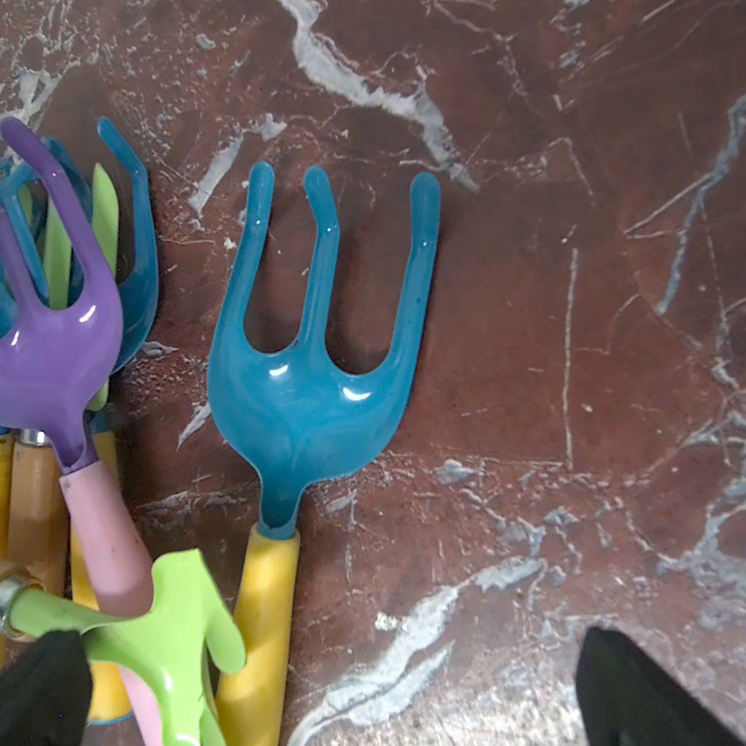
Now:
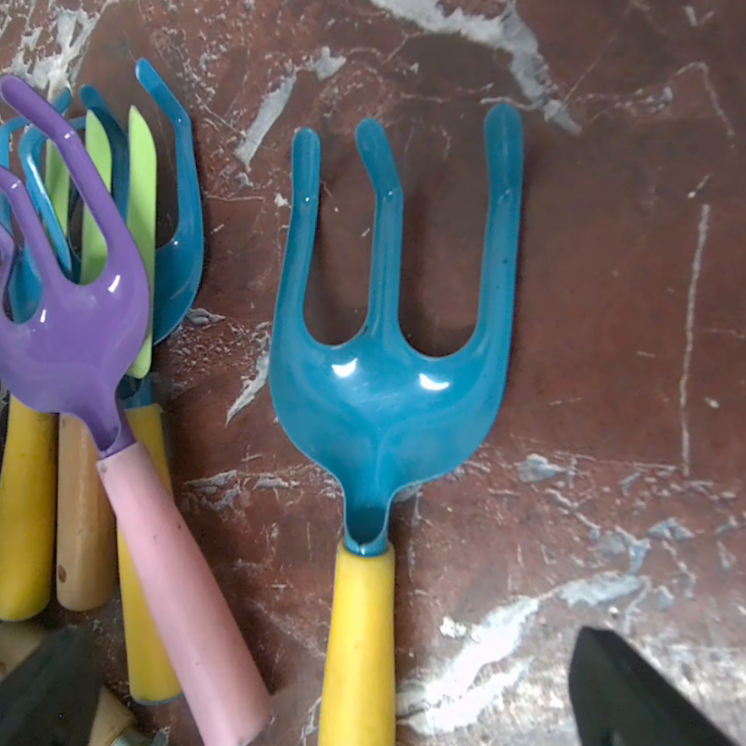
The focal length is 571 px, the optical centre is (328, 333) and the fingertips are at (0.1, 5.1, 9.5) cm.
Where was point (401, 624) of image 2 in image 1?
[340, 622]
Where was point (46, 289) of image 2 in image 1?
[21, 312]
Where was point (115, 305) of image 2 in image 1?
[87, 328]
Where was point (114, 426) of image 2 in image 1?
[79, 443]
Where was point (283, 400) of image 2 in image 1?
[221, 405]
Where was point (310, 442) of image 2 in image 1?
[240, 439]
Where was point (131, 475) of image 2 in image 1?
[93, 490]
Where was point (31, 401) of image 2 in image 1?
out of view
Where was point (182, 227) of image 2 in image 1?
[138, 267]
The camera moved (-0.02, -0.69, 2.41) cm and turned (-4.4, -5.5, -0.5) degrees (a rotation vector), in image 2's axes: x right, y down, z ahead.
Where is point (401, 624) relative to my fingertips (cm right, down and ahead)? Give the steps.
In image 1: (340, 622)
Lens distortion: small
Without the rotation = (340, 622) rotated by (4.4, 5.5, 0.5) degrees = (391, 571)
Parallax in y = 571 − 624 = -53 px
Pixels from centre = 571 − 333 = 238 px
Depth = (focal length × move down − pixels from centre × move ahead) / parallax = (571 × (-0.69) − 238 × 2.41) / (-53) = (-393.99 − 573.58) / (-53) = -967.57 / (-53) = 18.3 cm
Right of the camera ≈ 2.3 cm
Down from the camera ≈ 8.7 cm
Offset = (right, down, depth) − fingertips = (2.3, 8.7, 18.3) − (0.1, 5.1, 9.5) = (2.2, 3.6, 8.8) cm
Would closing now pinch that exact spot? no
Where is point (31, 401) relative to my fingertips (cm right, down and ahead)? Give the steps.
In image 1: out of view, so can't triangulate
Depth by eye ≈ 20.5 cm
Right of the camera ≈ -10.6 cm
Down from the camera ≈ 2.3 cm
Offset = (right, down, depth) − fingertips = (-10.6, 2.3, 20.5) − (0.1, 5.1, 9.5) = (-10.7, -2.8, 11.0) cm
Would closing now pinch that exact spot? no
